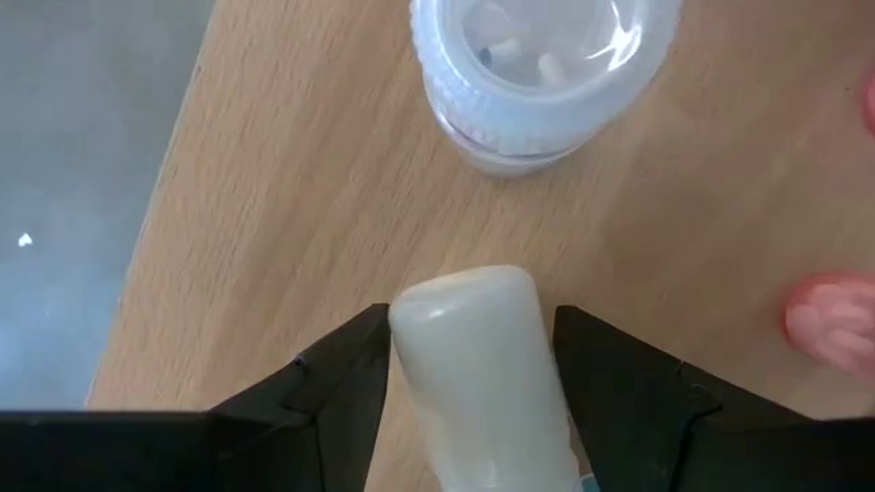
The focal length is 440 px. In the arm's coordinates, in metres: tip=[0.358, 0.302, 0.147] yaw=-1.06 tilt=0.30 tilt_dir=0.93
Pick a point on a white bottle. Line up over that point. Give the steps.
White bottle: at (466, 321)
Going straight down, the gripper lands at: (481, 327)
Offset right in the picture ≈ -0.003 m
Offset up in the picture ≈ 0.004 m
Picture right, in the arm's axes = (cos(yaw), sin(yaw)) = (cos(-1.06), sin(-1.06)) = (0.489, -0.872)
Picture up, in the arm's axes = (-sin(yaw), cos(yaw)) = (0.872, 0.489)
Move = offset right × picture right + offset up × picture up = -0.003 × (0.489, -0.872) + 0.004 × (0.872, 0.489) = (0.002, 0.005) m
New position = tip + move = (0.358, 0.302) + (0.002, 0.005) = (0.360, 0.307) m
Distance to move = √(0.002² + 0.005²) = 0.005 m
Lined up before the move (within 0.02 m)? 0.005 < 0.02, so yes
